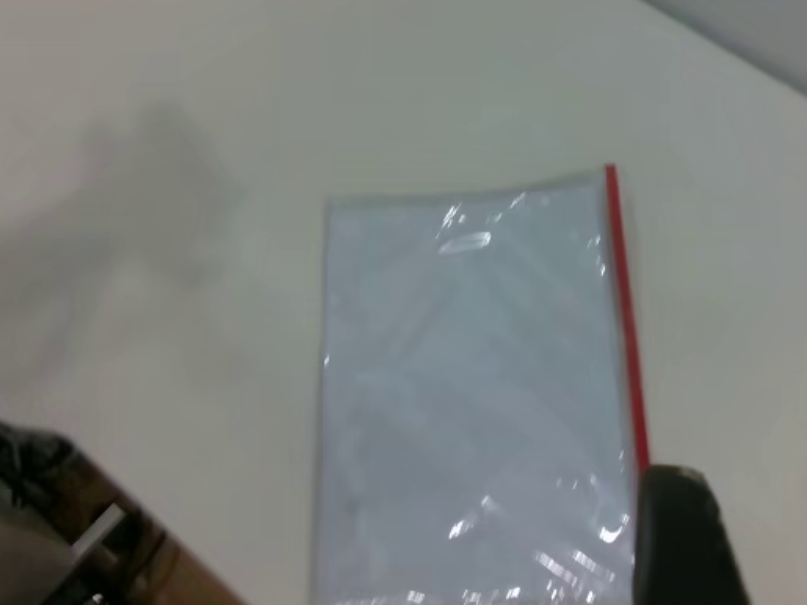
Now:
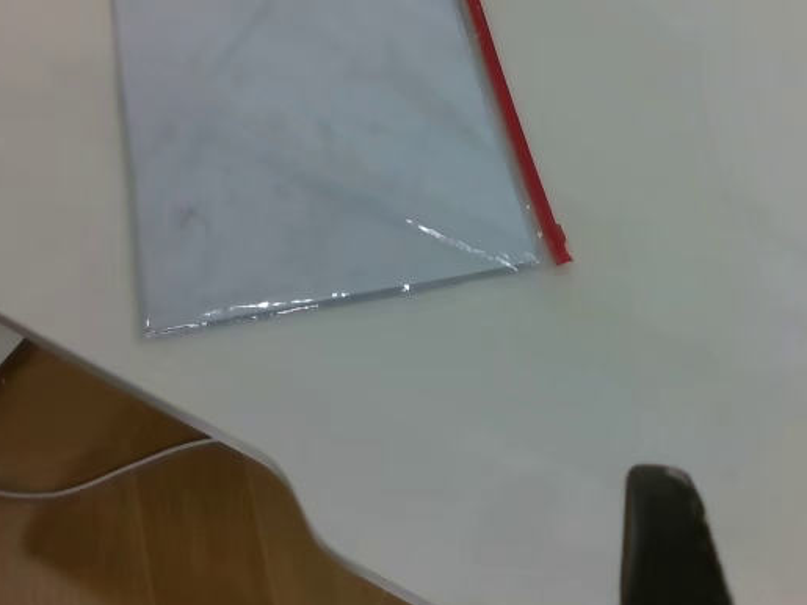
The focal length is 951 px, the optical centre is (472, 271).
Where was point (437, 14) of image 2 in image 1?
[592, 321]
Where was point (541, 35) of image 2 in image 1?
[682, 355]
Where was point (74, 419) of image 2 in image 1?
hidden
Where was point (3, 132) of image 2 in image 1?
[231, 401]
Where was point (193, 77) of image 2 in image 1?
[379, 365]
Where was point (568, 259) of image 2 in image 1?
hidden
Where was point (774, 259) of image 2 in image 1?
out of view
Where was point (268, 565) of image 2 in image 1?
hidden
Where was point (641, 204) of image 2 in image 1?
[740, 555]
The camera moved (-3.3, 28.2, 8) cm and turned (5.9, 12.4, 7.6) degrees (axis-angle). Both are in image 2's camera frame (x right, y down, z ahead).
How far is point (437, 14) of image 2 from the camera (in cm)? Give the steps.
Same point in image 1: (592, 321)
Lens distortion: small
Without the rotation = (592, 321) rotated by (-5.9, -12.4, -7.6) degrees = (398, 417)
Disparity in y = 417 - 14 = 403 px
Pixels from centre = 417 - 271 = 146 px
Depth = (focal length * move down - pixels from centre * move ahead) / disparity = (951 * 28.2 - 146 * 8) / 403 = (26818.2 - 1168) / 403 = 25650.2 / 403 = 63.6 cm
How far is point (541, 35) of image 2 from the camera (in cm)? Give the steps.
Same point in image 1: (682, 355)
Lens distortion: small
Without the rotation = (682, 355) rotated by (-5.9, -12.4, -7.6) degrees = (490, 437)
Disparity in y = 437 - 35 = 402 px
Pixels from centre = 437 - 271 = 166 px
Depth = (focal length * move down - pixels from centre * move ahead) / disparity = (951 * 28.2 - 166 * 8) / 402 = (26818.2 - 1328) / 402 = 25490.2 / 402 = 63.4 cm
